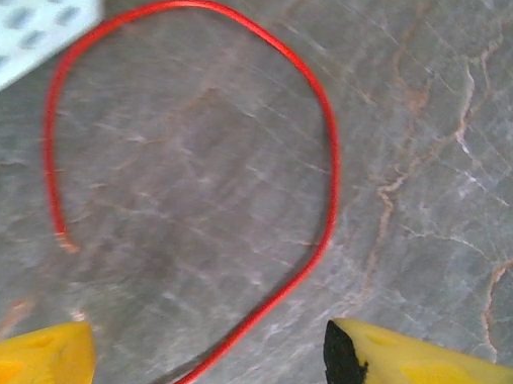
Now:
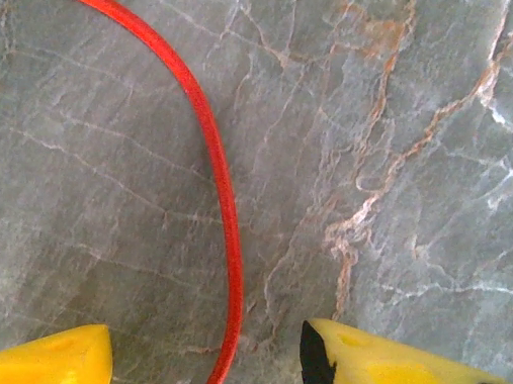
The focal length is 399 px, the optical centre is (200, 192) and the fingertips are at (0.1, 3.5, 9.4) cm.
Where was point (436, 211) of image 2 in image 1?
[434, 191]
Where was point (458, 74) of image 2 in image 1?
[447, 123]
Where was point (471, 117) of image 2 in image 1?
[452, 146]
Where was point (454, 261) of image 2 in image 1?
[441, 220]
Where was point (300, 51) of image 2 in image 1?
[374, 96]
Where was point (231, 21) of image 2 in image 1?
[344, 75]
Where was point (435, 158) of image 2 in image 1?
[434, 163]
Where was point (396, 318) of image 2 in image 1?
[410, 247]
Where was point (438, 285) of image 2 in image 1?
[433, 233]
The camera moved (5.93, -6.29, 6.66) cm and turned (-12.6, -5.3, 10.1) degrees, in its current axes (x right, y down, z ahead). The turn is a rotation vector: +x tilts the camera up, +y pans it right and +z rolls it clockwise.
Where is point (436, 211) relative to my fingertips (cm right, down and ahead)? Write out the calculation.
In image 1: (434, 191)
Lens distortion: small
Without the rotation = (434, 191) rotated by (12.6, 5.3, -10.1) degrees = (485, 50)
Shift in y = 50 - 211 = -161 px
Pixels from centre = 50 - 192 = -142 px
Depth = (focal length × move down - pixels from centre × move ahead) / shift = (399 × (-6.29) - (-142) × 6.66) / (-161) = (-2509.71 - (-945.72)) / (-161) = -1563.99 / (-161) = 9.7 cm
Right of the camera = (x - centre x) × depth / focal length = (436 - 200) × 9.7 / 399 = 5.7 cm
Down from the camera = (y - centre y) × depth / focal length = (211 - 192) × 9.7 / 399 = 0.5 cm
Offset = (right, down, depth) - fingertips = (5.7, 0.5, 9.7) - (0.1, 3.5, 9.4) = (5.6, -3.0, 0.3) cm
Would closing now pinch that exact spot? no
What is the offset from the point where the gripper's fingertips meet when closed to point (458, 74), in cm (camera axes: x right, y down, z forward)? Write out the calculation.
In image 1: (447, 123)
Lens distortion: small
Without the rotation = (447, 123) rotated by (12.6, 5.3, -10.1) degrees = (498, -34)
Shift in y = -34 - 74 = -108 px
Pixels from centre = -34 - 192 = -226 px
Depth = (focal length × move down - pixels from centre × move ahead) / shift = (399 × (-6.29) - (-226) × 6.66) / (-108) = (-2509.71 - (-1505.16)) / (-108) = -1004.55 / (-108) = 9.3 cm
Right of the camera = (x - centre x) × depth / focal length = (458 - 200) × 9.3 / 399 = 6.0 cm
Down from the camera = (y - centre y) × depth / focal length = (74 - 192) × 9.3 / 399 = -2.8 cm
Offset = (right, down, depth) - fingertips = (6.0, -2.8, 9.3) - (0.1, 3.5, 9.4) = (5.9, -6.3, -0.1) cm
Would closing now pinch that exact spot? no
